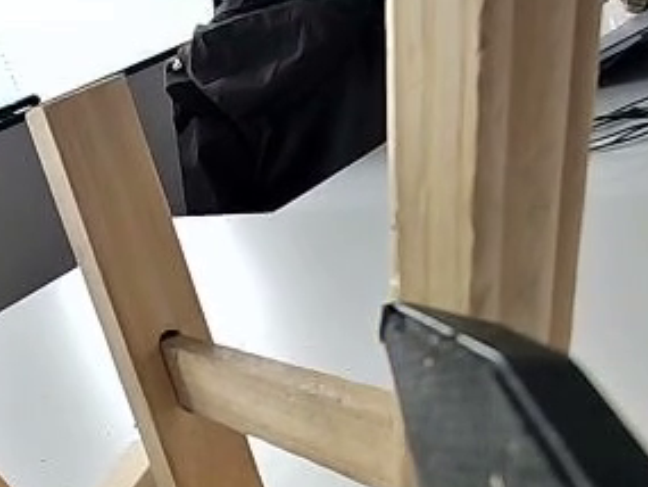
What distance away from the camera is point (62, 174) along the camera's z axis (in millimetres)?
236

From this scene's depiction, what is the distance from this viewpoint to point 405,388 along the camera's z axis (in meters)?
0.101

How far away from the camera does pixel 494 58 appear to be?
0.120 meters

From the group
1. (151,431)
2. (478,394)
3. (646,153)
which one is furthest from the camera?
(646,153)

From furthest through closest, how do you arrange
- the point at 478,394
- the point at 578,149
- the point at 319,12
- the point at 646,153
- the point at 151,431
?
the point at 319,12
the point at 646,153
the point at 151,431
the point at 578,149
the point at 478,394

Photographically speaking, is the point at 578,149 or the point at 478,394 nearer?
the point at 478,394

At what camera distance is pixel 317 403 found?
0.196m

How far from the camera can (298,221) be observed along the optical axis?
786mm

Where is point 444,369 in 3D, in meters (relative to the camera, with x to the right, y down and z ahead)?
(0.015, 0.016, 0.089)

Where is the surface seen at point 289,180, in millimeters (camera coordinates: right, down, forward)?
(-58, -101, 1130)

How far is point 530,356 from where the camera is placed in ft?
0.264

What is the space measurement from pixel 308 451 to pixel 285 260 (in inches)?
19.03

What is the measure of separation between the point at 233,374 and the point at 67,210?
8.8 cm

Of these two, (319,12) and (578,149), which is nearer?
(578,149)

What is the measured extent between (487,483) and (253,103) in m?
1.003

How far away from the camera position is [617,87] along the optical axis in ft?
2.849

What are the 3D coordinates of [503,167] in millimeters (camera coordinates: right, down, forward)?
(31, -13, 130)

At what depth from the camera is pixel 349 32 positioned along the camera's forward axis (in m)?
0.975

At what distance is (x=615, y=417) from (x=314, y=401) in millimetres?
130

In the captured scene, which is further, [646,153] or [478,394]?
[646,153]

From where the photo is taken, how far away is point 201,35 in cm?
111.4

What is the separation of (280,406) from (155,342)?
0.066 meters

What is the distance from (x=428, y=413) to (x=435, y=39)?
62 mm
